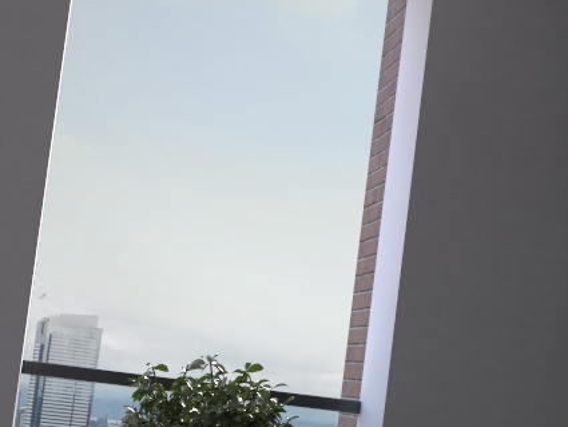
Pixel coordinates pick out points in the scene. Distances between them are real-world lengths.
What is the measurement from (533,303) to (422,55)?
1.02 metres

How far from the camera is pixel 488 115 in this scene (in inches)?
176

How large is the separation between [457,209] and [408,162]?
0.26m

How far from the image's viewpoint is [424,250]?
437cm

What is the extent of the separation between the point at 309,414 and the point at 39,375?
1038mm

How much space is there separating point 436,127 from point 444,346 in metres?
0.81

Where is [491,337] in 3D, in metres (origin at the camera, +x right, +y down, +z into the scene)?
(0.77, 0.46, 4.38)

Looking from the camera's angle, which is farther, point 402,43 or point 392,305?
point 402,43

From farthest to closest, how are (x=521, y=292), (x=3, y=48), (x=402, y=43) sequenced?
(x=402, y=43), (x=521, y=292), (x=3, y=48)

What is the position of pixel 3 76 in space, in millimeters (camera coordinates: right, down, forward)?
(-962, -463, 4134)

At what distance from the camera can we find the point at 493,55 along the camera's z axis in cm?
451

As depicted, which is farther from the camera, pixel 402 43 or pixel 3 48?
pixel 402 43

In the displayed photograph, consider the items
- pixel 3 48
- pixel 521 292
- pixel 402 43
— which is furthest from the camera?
pixel 402 43

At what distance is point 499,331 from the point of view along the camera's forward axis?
439 centimetres

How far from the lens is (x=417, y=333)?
432 centimetres

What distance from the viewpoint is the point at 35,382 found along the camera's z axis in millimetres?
4365

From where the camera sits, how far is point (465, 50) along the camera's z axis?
14.7 feet

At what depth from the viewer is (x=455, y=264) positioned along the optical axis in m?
4.38

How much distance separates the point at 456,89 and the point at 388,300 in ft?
2.71

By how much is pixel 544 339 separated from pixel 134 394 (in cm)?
155

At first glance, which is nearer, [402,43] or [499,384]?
[499,384]

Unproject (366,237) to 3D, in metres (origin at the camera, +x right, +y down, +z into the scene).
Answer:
(0.34, 0.10, 4.89)

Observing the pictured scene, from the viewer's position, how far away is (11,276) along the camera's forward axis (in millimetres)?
4057
